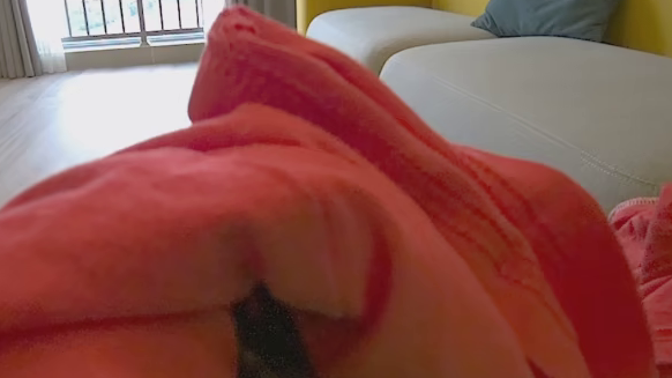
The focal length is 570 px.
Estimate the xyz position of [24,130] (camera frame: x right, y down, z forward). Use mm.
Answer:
(-1181, -221, 1988)

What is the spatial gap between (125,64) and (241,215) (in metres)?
3.356

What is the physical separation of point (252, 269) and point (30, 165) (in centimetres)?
184.6

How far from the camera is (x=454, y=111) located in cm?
116.9

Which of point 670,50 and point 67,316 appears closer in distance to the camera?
point 67,316

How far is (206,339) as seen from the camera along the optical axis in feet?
0.202

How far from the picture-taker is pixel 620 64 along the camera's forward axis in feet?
3.830

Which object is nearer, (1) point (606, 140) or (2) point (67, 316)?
(2) point (67, 316)

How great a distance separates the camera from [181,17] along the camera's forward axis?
3212 mm

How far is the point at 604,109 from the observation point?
36.39 inches

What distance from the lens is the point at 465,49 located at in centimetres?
147.2

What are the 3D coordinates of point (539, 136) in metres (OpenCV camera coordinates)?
(0.289, -0.078, 0.910)

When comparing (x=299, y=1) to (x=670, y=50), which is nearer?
(x=670, y=50)

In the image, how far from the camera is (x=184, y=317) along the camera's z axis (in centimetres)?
6.0

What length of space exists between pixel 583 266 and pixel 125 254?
9.9cm

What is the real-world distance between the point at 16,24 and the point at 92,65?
1.549 ft

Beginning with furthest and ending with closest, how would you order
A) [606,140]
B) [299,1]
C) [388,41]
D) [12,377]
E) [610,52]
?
[299,1], [388,41], [610,52], [606,140], [12,377]

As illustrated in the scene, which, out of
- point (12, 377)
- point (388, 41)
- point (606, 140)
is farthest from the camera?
point (388, 41)

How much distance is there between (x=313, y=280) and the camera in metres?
0.066

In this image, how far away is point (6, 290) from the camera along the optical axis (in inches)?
2.11

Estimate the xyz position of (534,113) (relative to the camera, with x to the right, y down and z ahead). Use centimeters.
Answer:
(29.7, -11.8, 95.9)
